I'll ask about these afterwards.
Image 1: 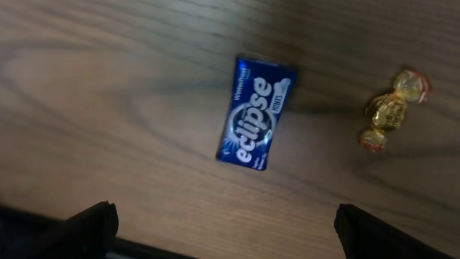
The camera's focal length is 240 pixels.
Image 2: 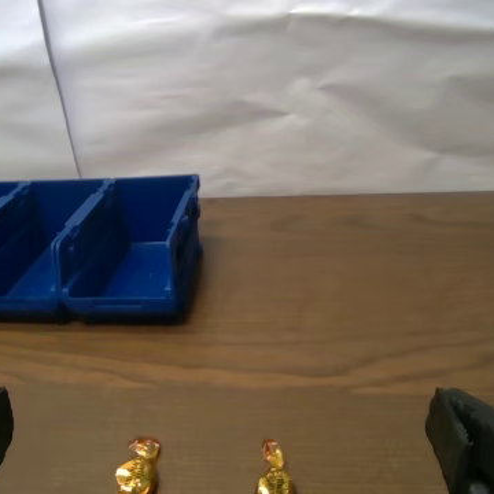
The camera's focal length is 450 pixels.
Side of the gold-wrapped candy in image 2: left.
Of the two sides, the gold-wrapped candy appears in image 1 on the right.
